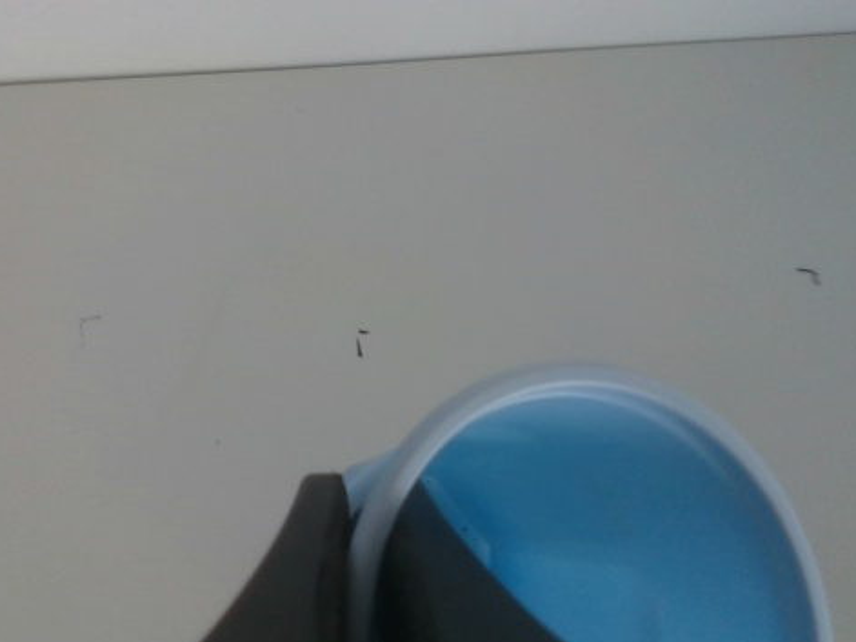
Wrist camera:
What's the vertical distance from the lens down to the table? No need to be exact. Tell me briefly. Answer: The camera is 0.32 m above the table.
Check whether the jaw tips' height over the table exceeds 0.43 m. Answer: No
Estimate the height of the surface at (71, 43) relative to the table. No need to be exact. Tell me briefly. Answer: Relative to the table, the height of the surface at (71, 43) is 0.03 m.
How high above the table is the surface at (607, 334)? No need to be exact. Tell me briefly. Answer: The surface at (607, 334) is 0.00 m above the table.
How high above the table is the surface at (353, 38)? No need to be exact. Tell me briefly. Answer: Relative to the table, the height of the surface at (353, 38) is 0.03 m.
